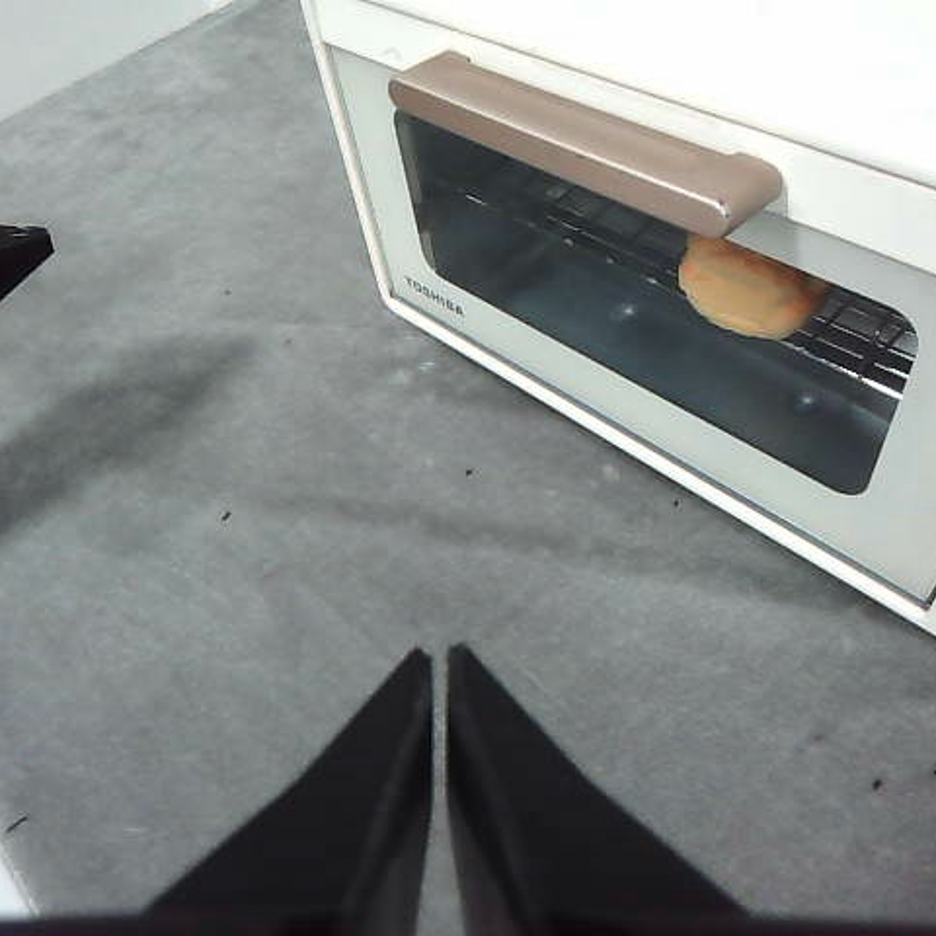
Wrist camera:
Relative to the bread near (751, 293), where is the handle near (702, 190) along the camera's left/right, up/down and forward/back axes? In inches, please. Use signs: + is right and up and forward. -1.5, 0.5, -2.9
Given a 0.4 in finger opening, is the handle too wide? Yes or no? Yes.
